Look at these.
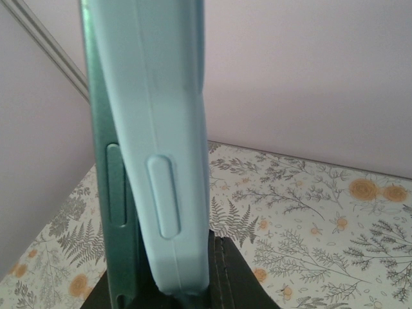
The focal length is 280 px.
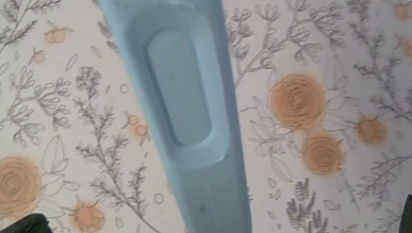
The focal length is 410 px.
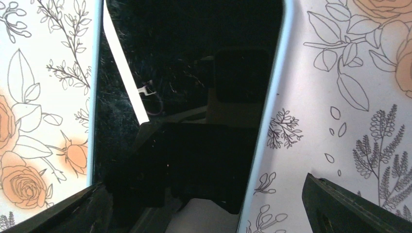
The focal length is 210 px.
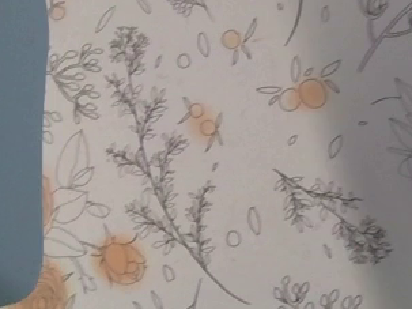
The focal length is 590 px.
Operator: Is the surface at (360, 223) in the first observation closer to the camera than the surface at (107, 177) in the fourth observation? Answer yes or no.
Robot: no
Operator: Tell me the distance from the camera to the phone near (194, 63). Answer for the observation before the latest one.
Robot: 9.2 cm
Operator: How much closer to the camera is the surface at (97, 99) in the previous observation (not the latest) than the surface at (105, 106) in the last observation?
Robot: 15.8 cm
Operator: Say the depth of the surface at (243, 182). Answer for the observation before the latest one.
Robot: 10.1 cm
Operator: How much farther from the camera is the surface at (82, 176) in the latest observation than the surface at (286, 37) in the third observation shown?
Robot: 16.9 cm
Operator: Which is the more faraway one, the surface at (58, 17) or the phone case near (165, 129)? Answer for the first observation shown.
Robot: the surface at (58, 17)
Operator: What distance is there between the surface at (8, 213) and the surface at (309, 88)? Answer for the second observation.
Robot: 22.2 cm
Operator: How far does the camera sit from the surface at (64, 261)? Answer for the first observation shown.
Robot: 55.4 cm
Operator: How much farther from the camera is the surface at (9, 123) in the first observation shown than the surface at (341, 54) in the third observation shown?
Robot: 50.3 cm
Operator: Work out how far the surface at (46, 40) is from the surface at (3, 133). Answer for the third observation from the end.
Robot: 7.1 cm
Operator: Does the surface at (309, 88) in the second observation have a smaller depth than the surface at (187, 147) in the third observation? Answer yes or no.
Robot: no
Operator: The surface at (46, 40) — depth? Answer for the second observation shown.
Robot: 29.1 cm
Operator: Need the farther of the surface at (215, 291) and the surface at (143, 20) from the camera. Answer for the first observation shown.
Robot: the surface at (215, 291)
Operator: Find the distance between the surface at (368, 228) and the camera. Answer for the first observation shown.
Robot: 40.0 cm
